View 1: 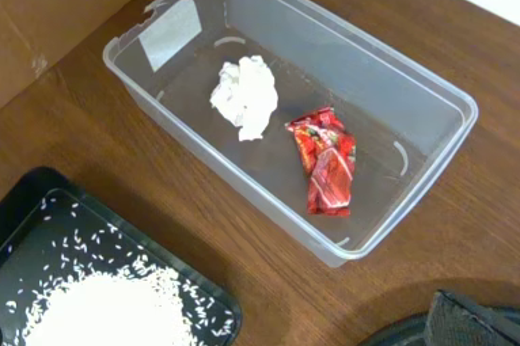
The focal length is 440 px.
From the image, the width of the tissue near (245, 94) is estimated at seven centimetres.
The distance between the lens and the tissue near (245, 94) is forty-eight centimetres.
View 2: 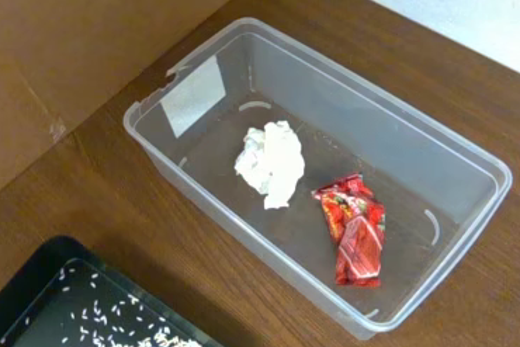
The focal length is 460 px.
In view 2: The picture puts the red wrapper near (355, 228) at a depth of forty-three centimetres.
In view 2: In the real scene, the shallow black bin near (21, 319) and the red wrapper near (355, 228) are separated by thirty-four centimetres, point to point.
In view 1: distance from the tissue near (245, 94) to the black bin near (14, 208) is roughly twenty-seven centimetres
